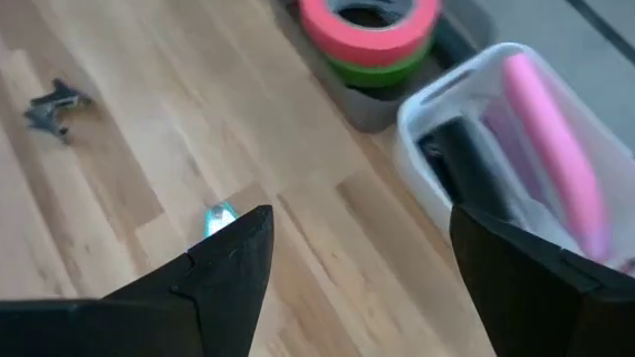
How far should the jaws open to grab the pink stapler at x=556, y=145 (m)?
0.03 metres

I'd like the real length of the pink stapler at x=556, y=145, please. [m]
0.17 metres

